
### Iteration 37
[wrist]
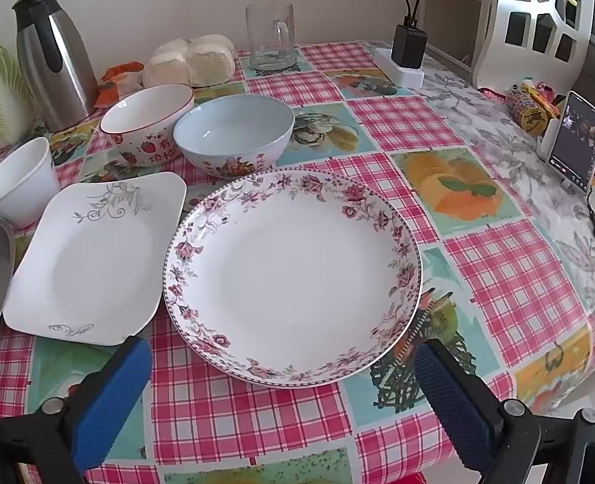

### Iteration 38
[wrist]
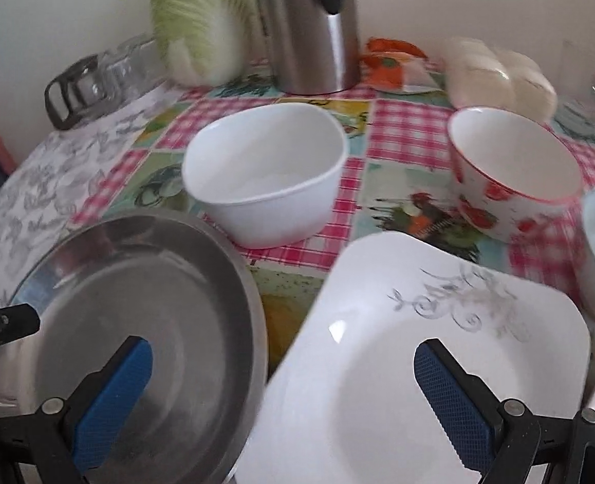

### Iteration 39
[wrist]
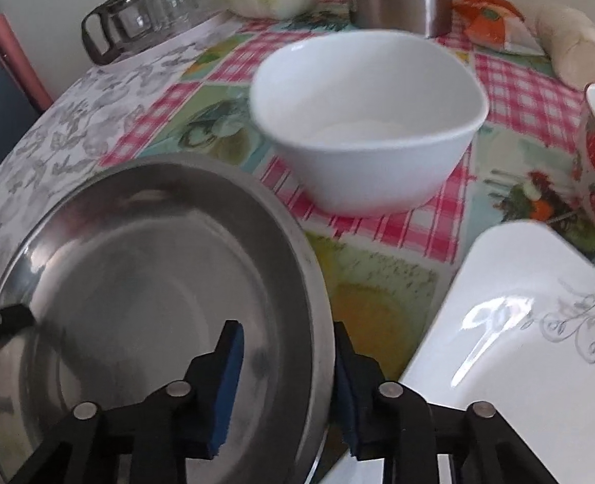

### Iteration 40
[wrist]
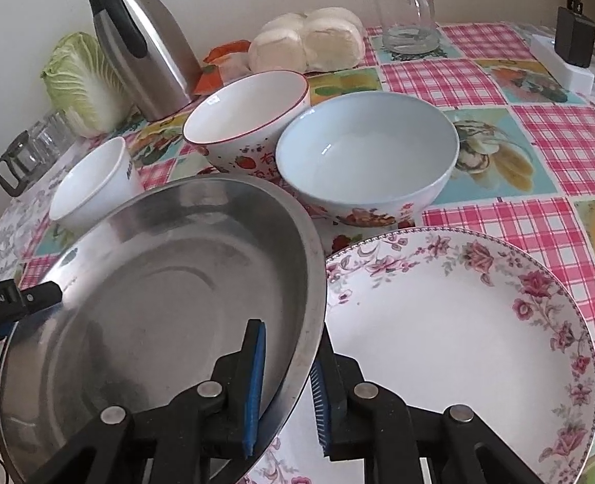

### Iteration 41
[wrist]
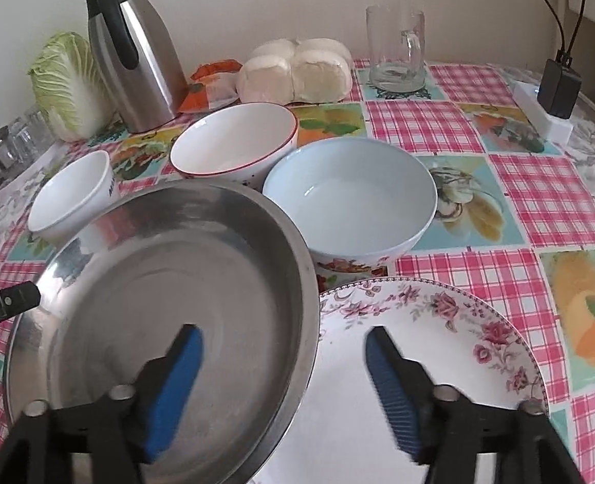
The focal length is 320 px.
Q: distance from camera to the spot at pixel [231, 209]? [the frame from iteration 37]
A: Approx. 26.0 centimetres
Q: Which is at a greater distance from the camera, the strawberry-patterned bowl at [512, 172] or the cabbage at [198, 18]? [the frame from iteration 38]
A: The cabbage
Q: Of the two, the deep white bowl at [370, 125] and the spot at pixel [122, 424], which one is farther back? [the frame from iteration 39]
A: The deep white bowl at [370, 125]
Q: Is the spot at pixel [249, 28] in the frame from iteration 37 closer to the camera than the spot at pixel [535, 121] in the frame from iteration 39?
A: No
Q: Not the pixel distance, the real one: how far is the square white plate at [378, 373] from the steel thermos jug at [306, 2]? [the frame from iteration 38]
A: Approx. 36.9 centimetres
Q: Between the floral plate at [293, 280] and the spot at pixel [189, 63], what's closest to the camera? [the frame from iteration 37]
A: The floral plate at [293, 280]
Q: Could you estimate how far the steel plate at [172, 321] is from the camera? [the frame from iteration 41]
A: Approx. 18.7 centimetres
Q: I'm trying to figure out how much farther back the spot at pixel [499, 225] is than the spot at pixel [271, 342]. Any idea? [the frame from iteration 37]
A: Approx. 6.7 centimetres
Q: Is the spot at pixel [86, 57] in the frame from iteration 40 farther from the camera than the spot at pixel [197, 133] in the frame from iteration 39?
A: Yes
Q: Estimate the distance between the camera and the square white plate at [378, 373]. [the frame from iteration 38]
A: Approx. 15.6 centimetres
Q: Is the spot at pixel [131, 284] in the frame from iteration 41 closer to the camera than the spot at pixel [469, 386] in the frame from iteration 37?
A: No
